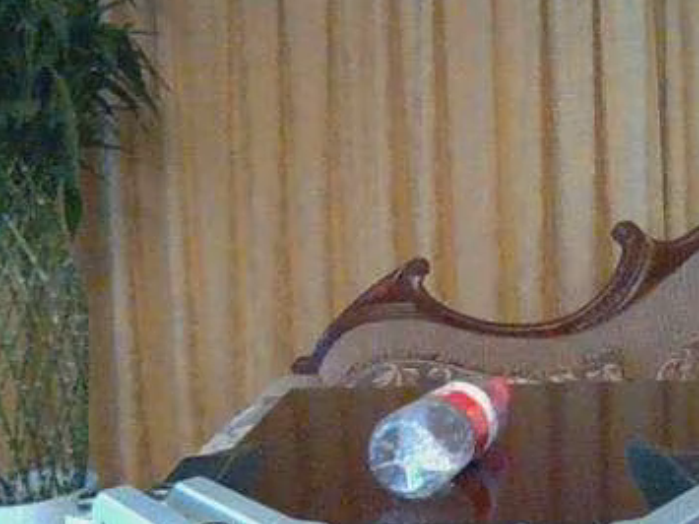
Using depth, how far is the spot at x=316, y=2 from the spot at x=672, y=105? 1.23m.
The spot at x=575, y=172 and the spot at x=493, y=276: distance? 0.44m.
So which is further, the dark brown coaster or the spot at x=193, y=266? Not in frame.
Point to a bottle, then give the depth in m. x=438, y=436, 0.56m
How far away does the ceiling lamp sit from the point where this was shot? Not in view.
